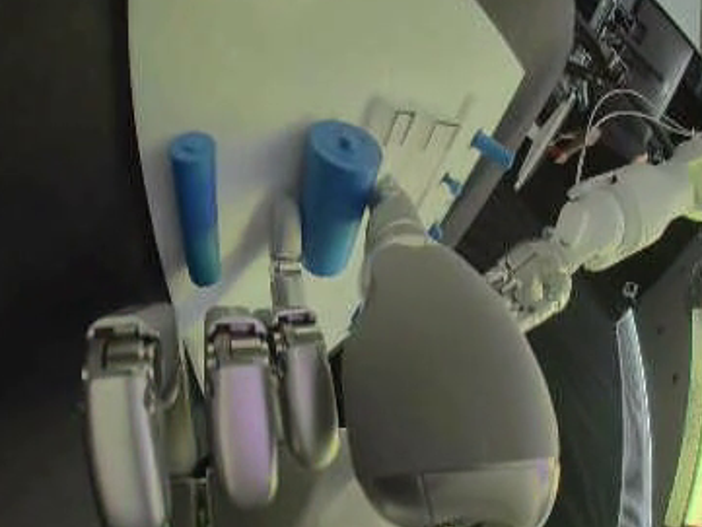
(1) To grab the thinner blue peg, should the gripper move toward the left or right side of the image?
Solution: left
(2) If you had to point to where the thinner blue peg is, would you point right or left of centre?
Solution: left
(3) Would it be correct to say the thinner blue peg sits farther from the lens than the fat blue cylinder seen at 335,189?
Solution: no
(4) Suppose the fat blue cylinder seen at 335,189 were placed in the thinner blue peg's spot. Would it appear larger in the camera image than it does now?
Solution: yes
